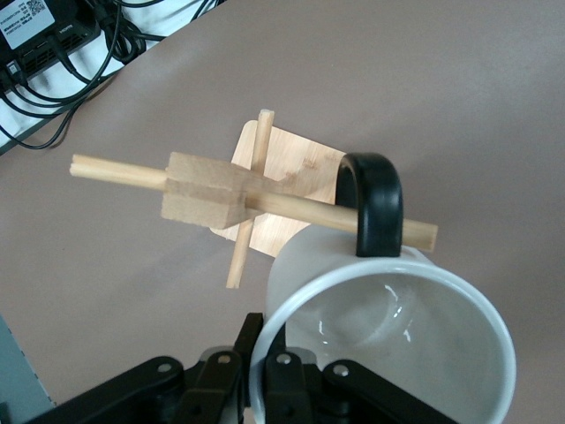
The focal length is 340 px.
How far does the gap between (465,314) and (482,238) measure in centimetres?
35.1

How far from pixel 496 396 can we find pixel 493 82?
42.4cm

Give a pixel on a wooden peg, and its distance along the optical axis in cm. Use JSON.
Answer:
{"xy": [300, 208], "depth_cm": 14.4}

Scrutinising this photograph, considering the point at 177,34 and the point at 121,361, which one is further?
the point at 121,361

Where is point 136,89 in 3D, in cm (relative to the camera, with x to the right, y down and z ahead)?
(-20.8, -17.6, 47.5)

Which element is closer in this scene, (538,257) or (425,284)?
(425,284)

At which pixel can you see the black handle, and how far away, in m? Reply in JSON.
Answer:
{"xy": [375, 203], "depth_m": 0.117}

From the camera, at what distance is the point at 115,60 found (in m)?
0.474

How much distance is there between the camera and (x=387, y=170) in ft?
0.403

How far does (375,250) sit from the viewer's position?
11.9 cm

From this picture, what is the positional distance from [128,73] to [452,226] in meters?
0.487

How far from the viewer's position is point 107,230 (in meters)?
0.490

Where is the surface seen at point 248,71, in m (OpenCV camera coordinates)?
(-0.050, -0.193, 0.459)

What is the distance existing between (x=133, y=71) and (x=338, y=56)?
0.928 ft

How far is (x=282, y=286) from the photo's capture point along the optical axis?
0.140 metres

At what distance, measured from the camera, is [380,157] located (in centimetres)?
12.9

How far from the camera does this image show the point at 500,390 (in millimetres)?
130

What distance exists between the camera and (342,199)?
169 millimetres

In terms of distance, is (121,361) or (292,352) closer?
(292,352)
